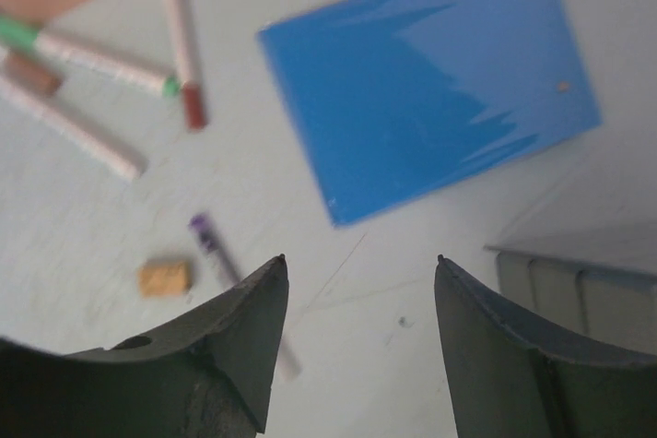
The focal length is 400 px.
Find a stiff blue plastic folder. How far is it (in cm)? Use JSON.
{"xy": [435, 85], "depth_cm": 30.7}
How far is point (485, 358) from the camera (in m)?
0.088
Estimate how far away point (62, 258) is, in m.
0.280
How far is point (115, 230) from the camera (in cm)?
28.4
